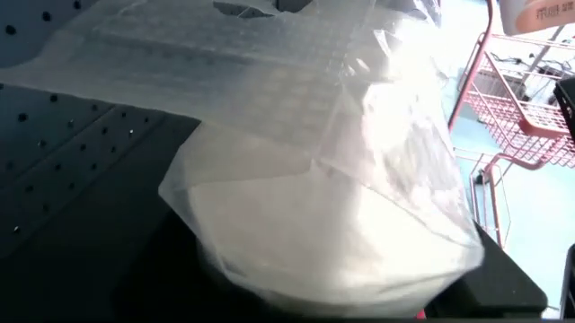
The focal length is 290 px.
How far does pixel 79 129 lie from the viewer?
0.26 metres

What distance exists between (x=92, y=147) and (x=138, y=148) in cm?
4.7

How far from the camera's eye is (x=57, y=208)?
0.26 m

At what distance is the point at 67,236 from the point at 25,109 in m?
0.10

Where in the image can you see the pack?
[341, 234]

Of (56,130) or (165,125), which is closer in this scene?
(56,130)

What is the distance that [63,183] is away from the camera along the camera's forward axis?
0.26 metres

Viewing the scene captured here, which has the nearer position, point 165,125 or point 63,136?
point 63,136

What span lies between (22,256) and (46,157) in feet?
0.26

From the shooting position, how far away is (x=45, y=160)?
237 millimetres

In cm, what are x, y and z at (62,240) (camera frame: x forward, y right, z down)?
(24.1, -18.2, 5.8)

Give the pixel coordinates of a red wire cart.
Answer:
(530, 107)

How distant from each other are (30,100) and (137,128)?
0.11m

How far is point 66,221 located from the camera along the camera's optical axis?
0.830 ft

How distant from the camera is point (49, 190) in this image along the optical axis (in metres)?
0.25

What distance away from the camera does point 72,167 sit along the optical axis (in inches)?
10.24

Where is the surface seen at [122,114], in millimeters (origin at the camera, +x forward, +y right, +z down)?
(300, -165, -55)

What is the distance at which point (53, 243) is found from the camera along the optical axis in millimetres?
239
